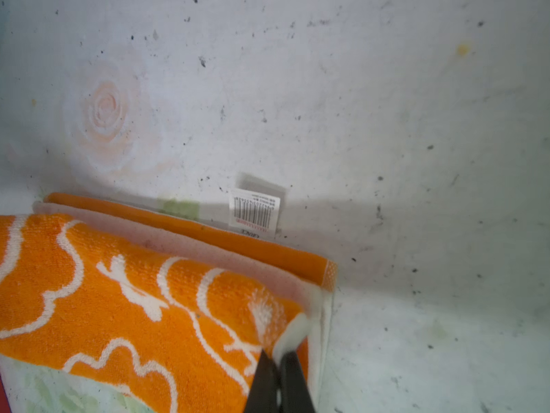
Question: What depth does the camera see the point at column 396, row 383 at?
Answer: 114 millimeters.

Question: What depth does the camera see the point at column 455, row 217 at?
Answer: 100 millimeters.

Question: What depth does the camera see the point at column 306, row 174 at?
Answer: 122 millimeters.

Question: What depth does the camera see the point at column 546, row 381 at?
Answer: 92 millimeters.

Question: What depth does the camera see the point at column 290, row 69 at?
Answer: 120 millimeters.

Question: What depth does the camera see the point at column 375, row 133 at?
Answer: 109 millimeters.

